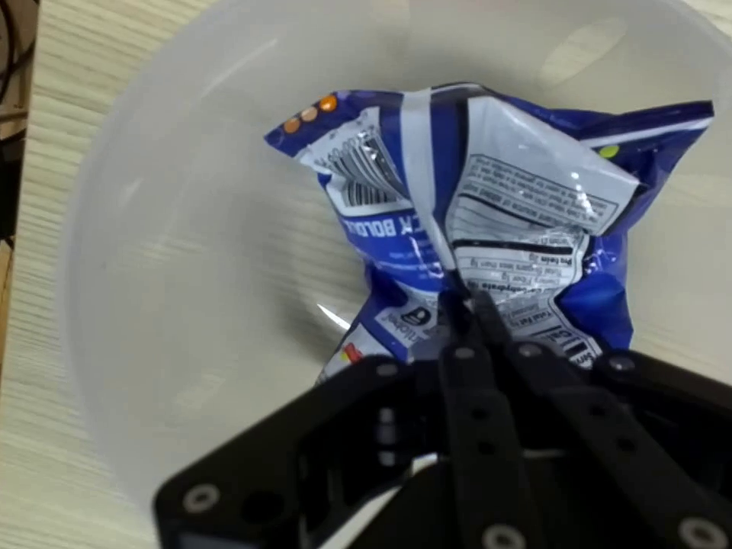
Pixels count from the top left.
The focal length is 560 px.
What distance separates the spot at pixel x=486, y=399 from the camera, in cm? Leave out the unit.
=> 10.0
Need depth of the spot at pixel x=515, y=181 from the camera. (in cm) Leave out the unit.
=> 15.6
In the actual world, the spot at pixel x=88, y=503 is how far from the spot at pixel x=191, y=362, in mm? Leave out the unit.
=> 127
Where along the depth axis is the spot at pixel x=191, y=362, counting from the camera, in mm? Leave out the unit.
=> 216
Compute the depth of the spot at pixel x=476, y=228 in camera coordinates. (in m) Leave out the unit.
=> 0.163
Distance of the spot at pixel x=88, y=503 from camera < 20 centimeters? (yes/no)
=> No.
